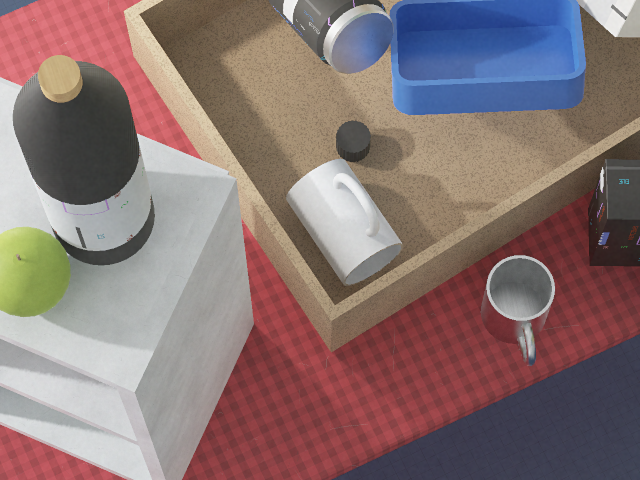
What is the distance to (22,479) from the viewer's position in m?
2.20

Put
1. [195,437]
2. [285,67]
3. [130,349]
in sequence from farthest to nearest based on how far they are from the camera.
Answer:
[285,67], [195,437], [130,349]

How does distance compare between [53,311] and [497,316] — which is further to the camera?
[497,316]

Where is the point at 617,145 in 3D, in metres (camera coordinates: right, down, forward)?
(0.305, -0.097, 2.190)

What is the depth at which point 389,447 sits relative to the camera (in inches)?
87.08

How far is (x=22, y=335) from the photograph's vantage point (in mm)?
1779

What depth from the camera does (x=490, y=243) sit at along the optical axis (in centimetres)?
223.4

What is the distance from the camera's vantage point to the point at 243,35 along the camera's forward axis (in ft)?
7.71

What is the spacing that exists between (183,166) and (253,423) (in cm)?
46.8

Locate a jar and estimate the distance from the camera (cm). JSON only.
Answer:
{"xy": [340, 30], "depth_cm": 214.9}

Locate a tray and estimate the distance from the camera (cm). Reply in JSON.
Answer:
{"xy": [486, 56], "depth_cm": 223.7}

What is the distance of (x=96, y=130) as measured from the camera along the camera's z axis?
1560 mm

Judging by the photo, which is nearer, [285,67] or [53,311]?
[53,311]

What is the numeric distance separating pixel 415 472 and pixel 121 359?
4.532 feet

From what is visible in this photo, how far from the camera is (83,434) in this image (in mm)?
2195

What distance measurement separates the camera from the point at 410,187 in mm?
2293

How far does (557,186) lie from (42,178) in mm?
732

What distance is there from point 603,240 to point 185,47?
0.51 m

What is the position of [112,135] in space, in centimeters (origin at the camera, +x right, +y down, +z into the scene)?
(-15.3, -7.7, 157.3)
